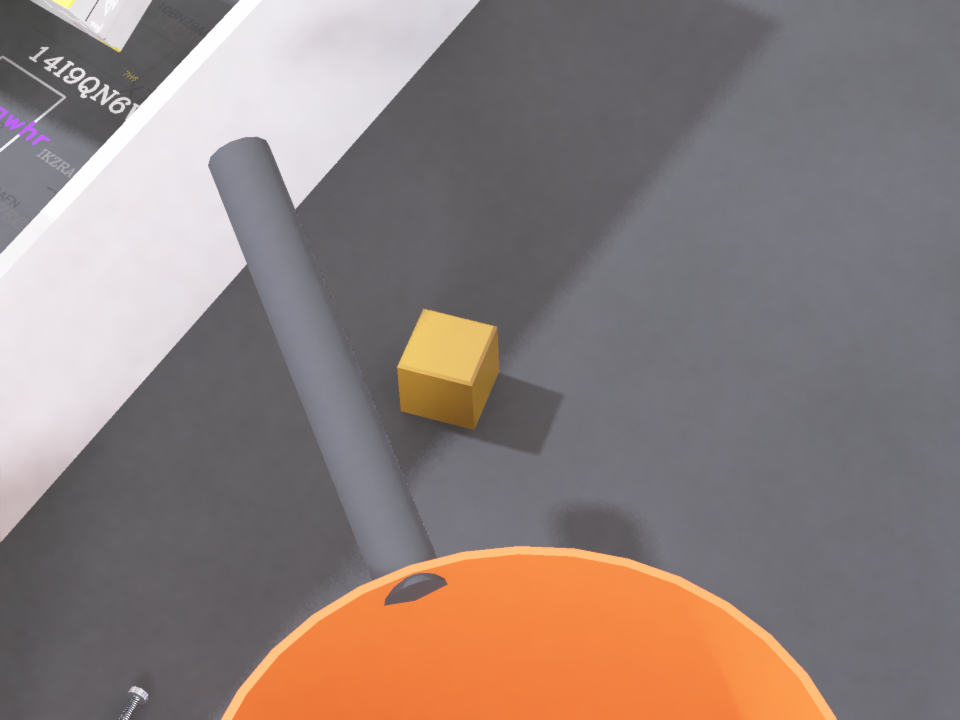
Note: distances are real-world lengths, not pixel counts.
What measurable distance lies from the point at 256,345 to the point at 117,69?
0.135 metres

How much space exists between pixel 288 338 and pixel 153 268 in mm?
136

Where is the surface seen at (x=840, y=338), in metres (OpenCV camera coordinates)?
(0.134, -0.008, 1.215)

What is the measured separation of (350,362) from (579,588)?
105 millimetres

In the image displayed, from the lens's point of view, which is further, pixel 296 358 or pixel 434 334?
pixel 434 334

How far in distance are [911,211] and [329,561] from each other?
0.885ft

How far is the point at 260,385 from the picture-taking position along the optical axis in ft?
3.969

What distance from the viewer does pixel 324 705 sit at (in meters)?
1.041

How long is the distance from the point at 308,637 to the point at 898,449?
27.4cm

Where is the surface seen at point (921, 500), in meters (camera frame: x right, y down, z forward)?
(0.158, 0.050, 1.168)

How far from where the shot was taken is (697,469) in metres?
1.180

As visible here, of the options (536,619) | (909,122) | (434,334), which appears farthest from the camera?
(909,122)

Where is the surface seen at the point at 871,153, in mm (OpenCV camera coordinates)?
(152, -80, 1270)

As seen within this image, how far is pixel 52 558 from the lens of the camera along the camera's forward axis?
3.823 ft

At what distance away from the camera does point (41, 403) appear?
1152 mm

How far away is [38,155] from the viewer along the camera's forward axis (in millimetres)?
1251

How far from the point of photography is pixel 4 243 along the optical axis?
1225 millimetres

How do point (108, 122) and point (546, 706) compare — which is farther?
point (108, 122)

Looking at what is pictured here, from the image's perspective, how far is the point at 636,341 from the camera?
1.217m

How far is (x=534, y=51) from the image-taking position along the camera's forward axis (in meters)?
1.309

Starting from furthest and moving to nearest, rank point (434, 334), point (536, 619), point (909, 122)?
point (909, 122) > point (434, 334) > point (536, 619)

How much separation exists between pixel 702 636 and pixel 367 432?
4.91 inches
